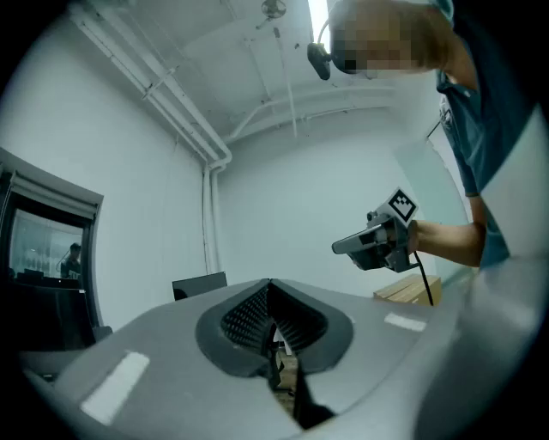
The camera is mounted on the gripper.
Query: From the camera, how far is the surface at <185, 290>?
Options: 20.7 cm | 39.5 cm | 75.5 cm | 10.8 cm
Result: 75.5 cm
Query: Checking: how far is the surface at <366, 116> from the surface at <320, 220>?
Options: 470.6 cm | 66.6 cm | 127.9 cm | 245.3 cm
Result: 245.3 cm
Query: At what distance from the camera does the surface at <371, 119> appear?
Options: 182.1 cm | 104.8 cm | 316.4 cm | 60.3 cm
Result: 182.1 cm
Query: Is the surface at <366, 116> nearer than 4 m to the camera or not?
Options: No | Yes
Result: Yes
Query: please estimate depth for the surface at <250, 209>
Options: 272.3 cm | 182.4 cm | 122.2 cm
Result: 182.4 cm
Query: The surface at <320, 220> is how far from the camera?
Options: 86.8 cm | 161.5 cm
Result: 161.5 cm
